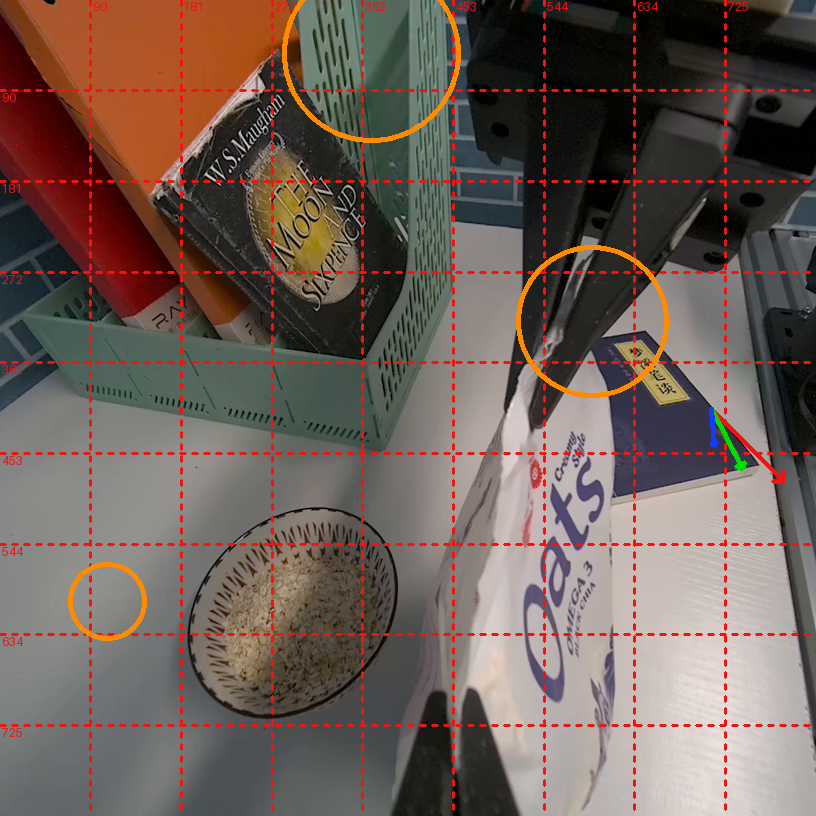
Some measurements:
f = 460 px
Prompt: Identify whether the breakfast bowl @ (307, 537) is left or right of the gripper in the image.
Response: left

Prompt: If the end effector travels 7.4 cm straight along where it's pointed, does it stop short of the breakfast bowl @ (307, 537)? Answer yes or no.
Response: Yes

